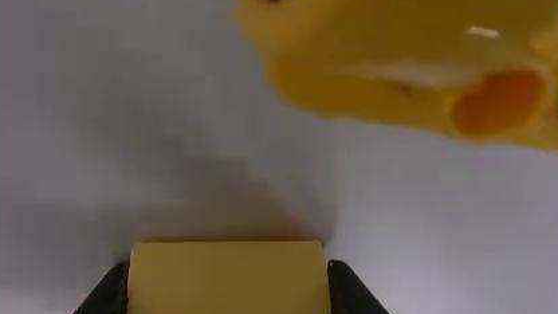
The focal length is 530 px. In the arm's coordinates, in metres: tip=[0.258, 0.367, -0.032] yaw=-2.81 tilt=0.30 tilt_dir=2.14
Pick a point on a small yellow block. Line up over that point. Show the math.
Small yellow block: at (227, 297)
Spot straight below the gripper: (232, 293)
Error right in the image ≈ 0.000 m
Error up in the image ≈ 0.014 m
Image right, in the arm's axes = (cos(yaw), sin(yaw)) = (cos(-2.81), sin(-2.81)) = (-0.946, -0.326)
Image up, in the arm's axes = (-sin(yaw), cos(yaw)) = (0.326, -0.946)
Move = error right × image right + error up × image up = 0.000 × (-0.946, -0.326) + 0.014 × (0.326, -0.946) = (0.005, -0.013) m
Goal = tip + move = (0.258, 0.367) + (0.005, -0.013) = (0.263, 0.354) m
Length of the move = √(0.005² + (-0.013)²) = 0.014 m
Lined up to begin with (within 0.02 m)? 0.014 < 0.02, so yes
